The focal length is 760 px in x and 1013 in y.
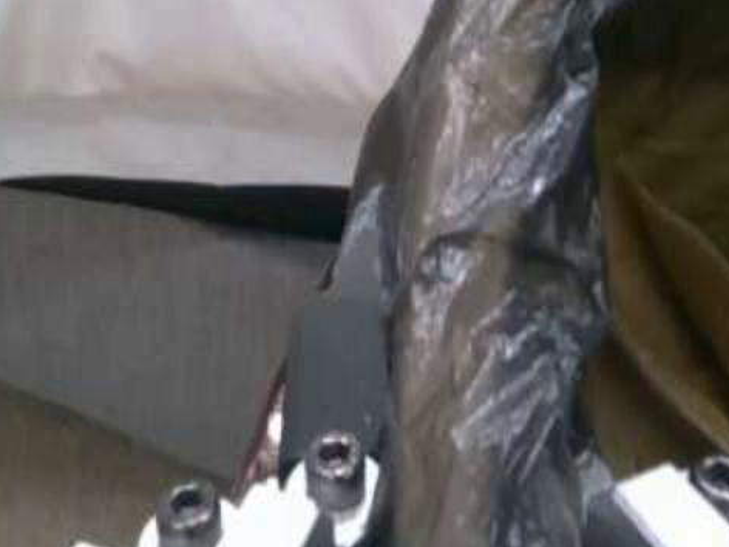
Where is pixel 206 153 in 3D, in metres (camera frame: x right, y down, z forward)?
(-0.070, -0.040, 0.328)

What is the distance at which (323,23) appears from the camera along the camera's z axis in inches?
11.62

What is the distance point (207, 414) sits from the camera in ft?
1.80

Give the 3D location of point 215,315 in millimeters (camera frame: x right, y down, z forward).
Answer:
(-101, 21, 503)

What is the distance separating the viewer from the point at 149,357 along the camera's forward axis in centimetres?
53.1

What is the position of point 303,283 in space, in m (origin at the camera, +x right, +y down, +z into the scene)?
(-0.040, 0.005, 0.479)

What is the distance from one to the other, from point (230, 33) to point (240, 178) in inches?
2.36

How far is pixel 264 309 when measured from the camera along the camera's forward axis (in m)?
0.49

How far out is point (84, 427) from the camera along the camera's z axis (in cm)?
58.5

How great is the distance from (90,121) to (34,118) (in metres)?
0.02

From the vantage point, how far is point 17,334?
0.54 metres

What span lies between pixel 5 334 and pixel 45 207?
10.3 cm

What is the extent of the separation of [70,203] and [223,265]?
103mm

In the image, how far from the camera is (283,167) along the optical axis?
1.108 ft

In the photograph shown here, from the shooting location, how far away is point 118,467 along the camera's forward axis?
57.1 cm

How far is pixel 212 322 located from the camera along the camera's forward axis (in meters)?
0.51

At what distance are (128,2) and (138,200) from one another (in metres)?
0.20
